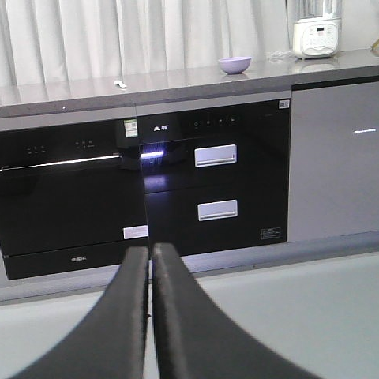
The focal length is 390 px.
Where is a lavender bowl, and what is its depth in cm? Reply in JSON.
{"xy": [234, 64], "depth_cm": 155.2}
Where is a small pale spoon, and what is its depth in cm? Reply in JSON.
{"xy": [118, 83], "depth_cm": 160.8}
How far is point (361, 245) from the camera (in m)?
1.757
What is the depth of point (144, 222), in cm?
159.3
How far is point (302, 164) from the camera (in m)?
1.577
